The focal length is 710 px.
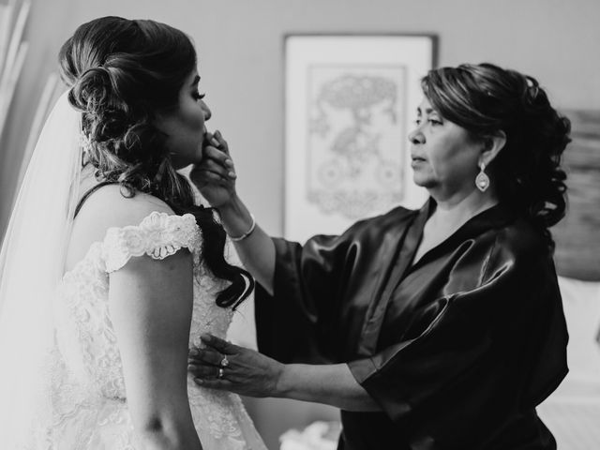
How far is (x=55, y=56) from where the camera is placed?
10.7 feet

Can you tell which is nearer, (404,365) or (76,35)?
(76,35)

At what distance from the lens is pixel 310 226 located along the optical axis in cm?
327

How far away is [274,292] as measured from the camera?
77.0 inches

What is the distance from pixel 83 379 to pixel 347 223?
2.16 m

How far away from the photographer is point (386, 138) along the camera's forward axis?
10.6ft

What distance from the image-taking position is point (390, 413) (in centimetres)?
163

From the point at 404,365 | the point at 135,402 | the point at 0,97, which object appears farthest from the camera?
the point at 0,97

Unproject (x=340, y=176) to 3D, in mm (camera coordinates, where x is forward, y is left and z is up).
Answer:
(3250, -186, 220)

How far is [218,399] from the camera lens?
54.6 inches

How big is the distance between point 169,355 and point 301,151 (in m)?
2.25

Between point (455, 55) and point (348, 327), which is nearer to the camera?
point (348, 327)

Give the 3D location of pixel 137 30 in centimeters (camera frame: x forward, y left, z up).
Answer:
(118, 27, 32)

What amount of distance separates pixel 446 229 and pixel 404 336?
313mm

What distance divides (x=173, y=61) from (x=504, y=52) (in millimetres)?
2363

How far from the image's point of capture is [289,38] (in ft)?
10.5

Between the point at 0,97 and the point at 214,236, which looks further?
the point at 0,97

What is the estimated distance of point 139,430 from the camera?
107 cm

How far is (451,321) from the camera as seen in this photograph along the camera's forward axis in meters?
1.60

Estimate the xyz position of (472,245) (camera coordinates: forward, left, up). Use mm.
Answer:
(1697, -410, -48)

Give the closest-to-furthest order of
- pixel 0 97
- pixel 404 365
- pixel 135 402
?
1. pixel 135 402
2. pixel 404 365
3. pixel 0 97

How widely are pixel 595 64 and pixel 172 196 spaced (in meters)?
2.64

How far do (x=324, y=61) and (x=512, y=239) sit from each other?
5.78ft
